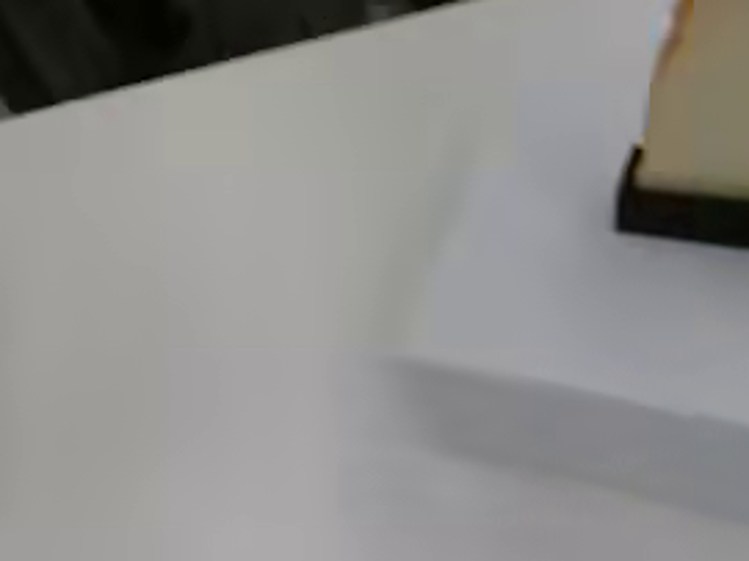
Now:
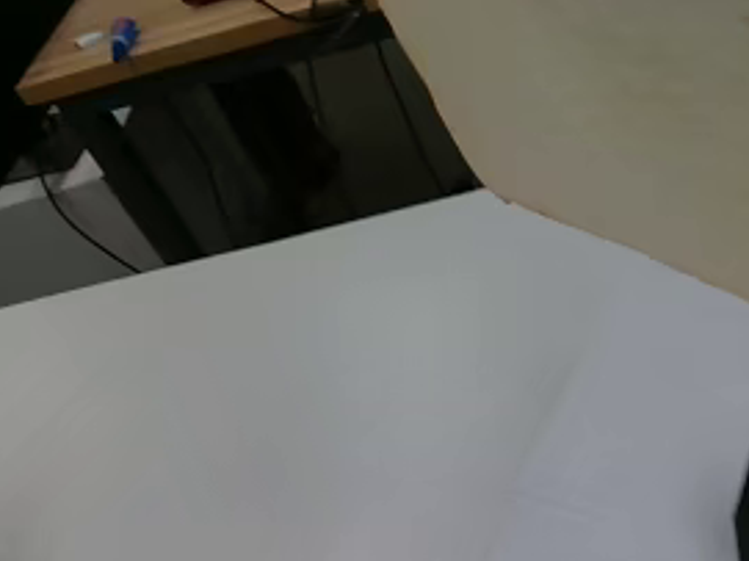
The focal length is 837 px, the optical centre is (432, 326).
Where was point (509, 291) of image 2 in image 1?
[426, 103]
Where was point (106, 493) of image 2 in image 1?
[87, 287]
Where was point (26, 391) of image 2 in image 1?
out of view
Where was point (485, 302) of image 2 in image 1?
[406, 113]
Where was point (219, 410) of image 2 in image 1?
[179, 214]
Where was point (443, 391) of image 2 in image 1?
[380, 185]
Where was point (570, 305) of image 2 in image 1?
[478, 112]
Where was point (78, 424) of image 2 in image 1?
[43, 235]
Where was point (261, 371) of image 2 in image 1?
[212, 180]
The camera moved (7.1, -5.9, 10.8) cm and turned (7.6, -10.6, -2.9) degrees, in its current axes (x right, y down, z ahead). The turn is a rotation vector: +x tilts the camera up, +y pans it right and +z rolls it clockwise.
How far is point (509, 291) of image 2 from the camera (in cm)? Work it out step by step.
Same point in image 1: (426, 103)
Lens distortion: small
With the camera's turn undone = (426, 103) rotated by (-7.6, 10.6, 2.9) degrees = (589, 220)
Shift in x = 589 - 509 = 80 px
Pixels from centre = 589 - 432 = 157 px
Depth = (focal length * move right - pixels from centre * move ahead) / shift = (837 * 7.1 - 157 * 10.8) / 80 = (5942.7 - 1695.6) / 80 = 4247.1 / 80 = 53.1 cm
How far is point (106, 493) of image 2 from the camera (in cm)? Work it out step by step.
Same point in image 1: (87, 287)
Lens distortion: small
With the camera's turn undone = (87, 287) rotated by (-7.6, 10.6, 2.9) degrees = (256, 385)
Shift in x = 256 - 106 = 150 px
Pixels from centre = 256 - 432 = -176 px
Depth = (focal length * move right - pixels from centre * move ahead) / shift = (837 * 7.1 - (-176) * 10.8) / 150 = (5942.7 - (-1900.8)) / 150 = 7843.5 / 150 = 52.3 cm
